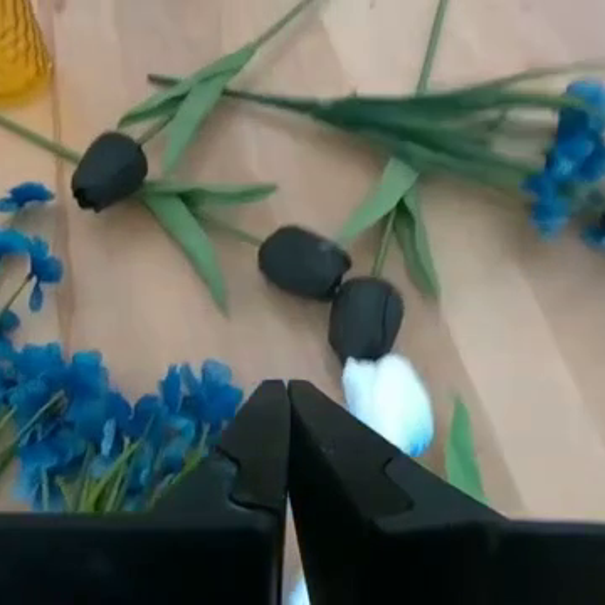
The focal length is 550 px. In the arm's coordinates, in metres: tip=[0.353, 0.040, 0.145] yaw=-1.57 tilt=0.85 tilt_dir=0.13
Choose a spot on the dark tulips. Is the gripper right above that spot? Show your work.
Dark tulips: at (365, 315)
Spot straight below the gripper: (310, 502)
Gap right in the image ≈ 0.030 m
Gap up in the image ≈ 0.078 m
Image right, in the arm's axes = (cos(yaw), sin(yaw)) = (cos(-1.57), sin(-1.57)) = (0.001, -1.000)
Image up, in the arm's axes = (-sin(yaw), cos(yaw)) = (1.000, 0.001)
Move = gap right × image right + gap up × image up = 0.030 × (0.001, -1.000) + 0.078 × (1.000, 0.001) = (0.078, -0.030) m
New position = tip + move = (0.353, 0.040) + (0.078, -0.030) = (0.431, 0.010) m
Length of the move = √(0.078² + (-0.030)²) = 0.084 m
Lined up (within 0.02 m)? 0.084 ≥ 0.02, so no
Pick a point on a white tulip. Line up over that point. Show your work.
White tulip: at (387, 399)
Spot straight below the gripper: (310, 502)
Gap right in the image ≈ 0.035 m
Gap up in the image ≈ 0.037 m
Image right, in the arm's axes = (cos(yaw), sin(yaw)) = (cos(-1.57), sin(-1.57)) = (0.001, -1.000)
Image up, in the arm's axes = (-sin(yaw), cos(yaw)) = (1.000, 0.001)
Move = gap right × image right + gap up × image up = 0.035 × (0.001, -1.000) + 0.037 × (1.000, 0.001) = (0.037, -0.035) m
New position = tip + move = (0.353, 0.040) + (0.037, -0.035) = (0.390, 0.005) m
Length of the move = √(0.037² + (-0.035)²) = 0.051 m
Lined up before moving (within 0.02 m)? 0.051 ≥ 0.02, so no
